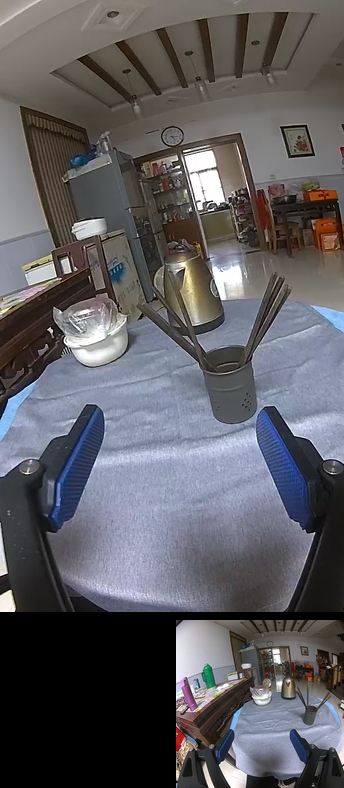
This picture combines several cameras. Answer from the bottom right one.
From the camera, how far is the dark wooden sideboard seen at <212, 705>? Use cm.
43.0 cm
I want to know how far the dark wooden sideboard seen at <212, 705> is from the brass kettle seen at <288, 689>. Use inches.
24.9 in
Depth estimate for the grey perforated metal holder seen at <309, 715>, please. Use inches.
15.1 in
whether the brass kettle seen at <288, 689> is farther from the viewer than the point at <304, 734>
yes
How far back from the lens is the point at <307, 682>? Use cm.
340.3 cm
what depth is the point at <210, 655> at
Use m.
1.324 m
